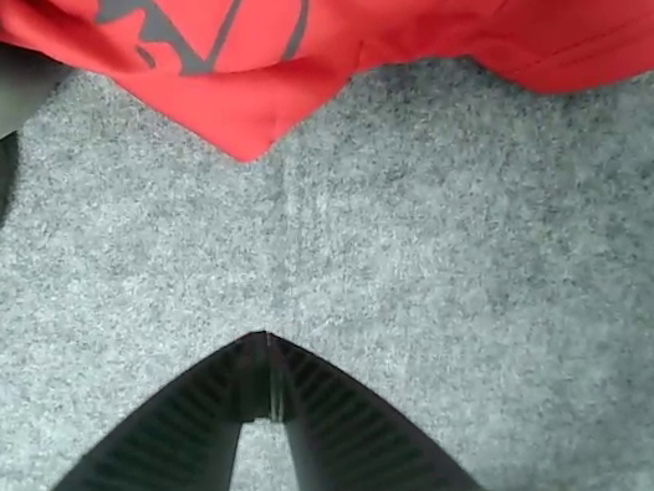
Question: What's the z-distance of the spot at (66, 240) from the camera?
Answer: 21.4 centimetres

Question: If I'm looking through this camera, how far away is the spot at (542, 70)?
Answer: 18.4 centimetres

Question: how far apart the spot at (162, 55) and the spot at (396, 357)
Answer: 14.3 centimetres

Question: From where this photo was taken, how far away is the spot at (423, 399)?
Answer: 23.4 centimetres

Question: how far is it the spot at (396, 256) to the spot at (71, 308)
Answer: 13.1 centimetres

